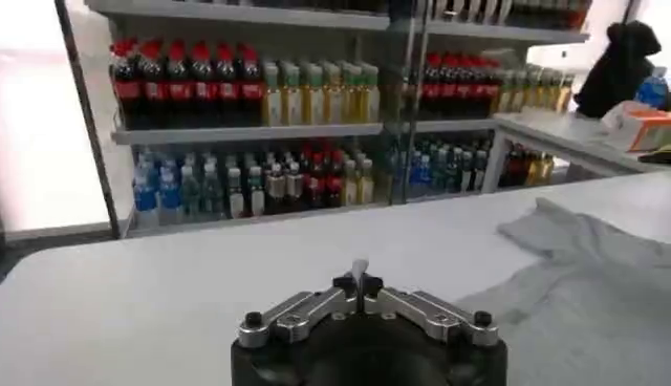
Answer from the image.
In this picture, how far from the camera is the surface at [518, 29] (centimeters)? 134 centimeters
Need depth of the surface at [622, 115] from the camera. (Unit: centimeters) 92 centimeters
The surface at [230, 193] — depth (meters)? 1.21 meters
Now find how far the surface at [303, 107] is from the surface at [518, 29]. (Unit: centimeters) 91 centimeters
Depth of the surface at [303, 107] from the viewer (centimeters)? 119 centimeters
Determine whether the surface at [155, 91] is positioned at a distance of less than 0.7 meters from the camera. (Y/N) N
